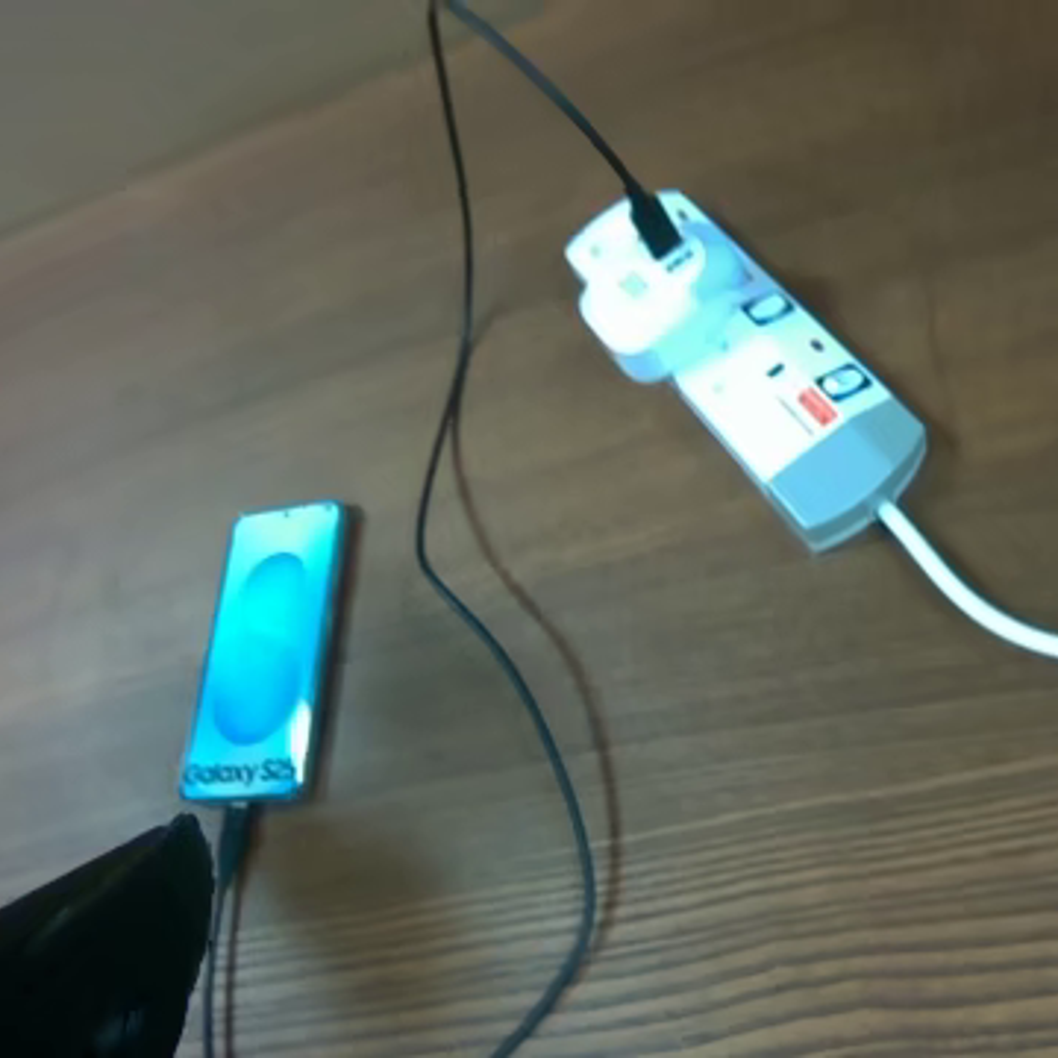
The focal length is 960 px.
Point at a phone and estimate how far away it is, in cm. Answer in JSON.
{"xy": [271, 636], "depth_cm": 45.2}
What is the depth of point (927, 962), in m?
0.319
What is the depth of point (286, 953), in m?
0.393
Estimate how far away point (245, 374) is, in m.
0.548
